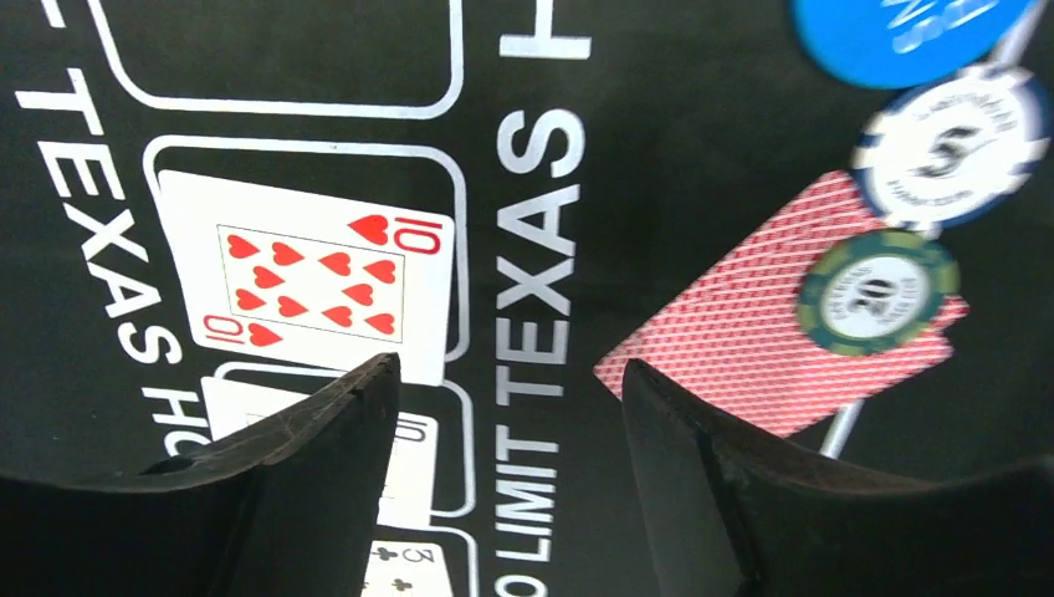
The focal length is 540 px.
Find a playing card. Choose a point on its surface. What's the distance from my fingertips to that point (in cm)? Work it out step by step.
Where the fingertips would meet: at (508, 367), depth ~ 14.9 cm
Playing card: at (312, 270), depth ~ 16.6 cm
Ahead = object depth - fingertip depth = 16.6 - 14.9 = 1.7 cm
Right of the fingertips ~ -6.1 cm
Down from the fingertips ~ -2.8 cm
Straight-line distance = sqrt(ahead**2 + right**2 + down**2) = sqrt(1.7**2 + (-6.1)**2 + (-2.8)**2) = 6.9 cm
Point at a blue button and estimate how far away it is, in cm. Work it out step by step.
Position in the image: (888, 44)
Edges: (803, 44), (994, 44)
Size in pixels = 994 - 803 = 191 px
Physical size ~ 4.0 cm
Depth = focal length * physical size / size in pixels = 540 * 4.0 / 191 = 11.3 cm
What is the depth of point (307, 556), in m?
0.085
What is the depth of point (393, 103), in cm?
13.8
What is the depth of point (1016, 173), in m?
0.132
